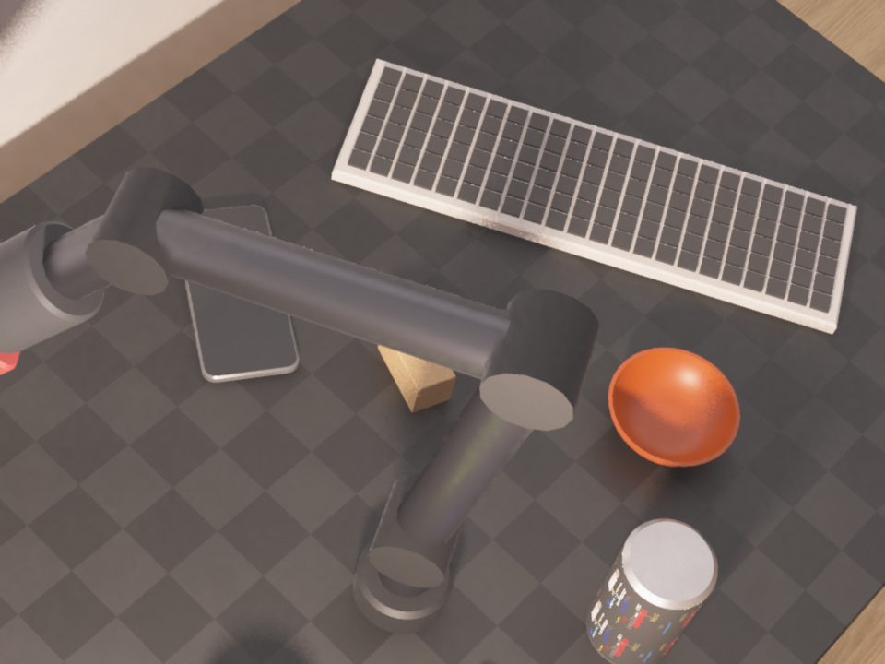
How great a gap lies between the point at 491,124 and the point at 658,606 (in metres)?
0.493

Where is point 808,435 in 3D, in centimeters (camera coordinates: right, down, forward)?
(29.1, 8.3, 136.6)

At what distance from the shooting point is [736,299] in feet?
4.640

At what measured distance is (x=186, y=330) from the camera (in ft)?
4.376

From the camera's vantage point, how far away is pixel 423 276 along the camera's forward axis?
4.567ft

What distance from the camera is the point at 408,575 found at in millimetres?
1154

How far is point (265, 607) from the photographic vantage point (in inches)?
48.25

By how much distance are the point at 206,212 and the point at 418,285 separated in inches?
17.97

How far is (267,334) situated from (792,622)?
45.4 centimetres

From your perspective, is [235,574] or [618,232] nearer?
[235,574]

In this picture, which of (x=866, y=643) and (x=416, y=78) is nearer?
(x=416, y=78)

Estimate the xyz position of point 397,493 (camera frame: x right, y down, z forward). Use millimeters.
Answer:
(-30, 109, 1155)

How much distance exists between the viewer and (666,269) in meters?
1.413

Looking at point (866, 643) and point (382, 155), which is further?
point (866, 643)

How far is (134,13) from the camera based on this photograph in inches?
57.46

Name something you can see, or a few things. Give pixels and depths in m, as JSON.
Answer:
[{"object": "bowl", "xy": [674, 407], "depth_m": 1.357}]

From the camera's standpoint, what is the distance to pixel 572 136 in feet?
4.816

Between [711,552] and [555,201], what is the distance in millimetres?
382
